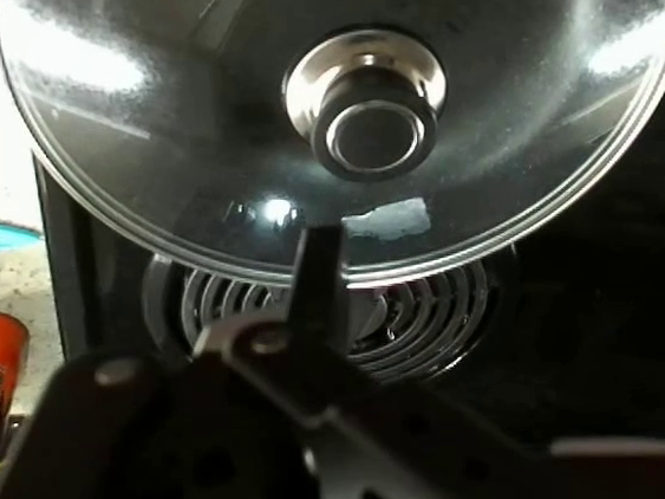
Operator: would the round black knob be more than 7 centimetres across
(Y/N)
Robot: N
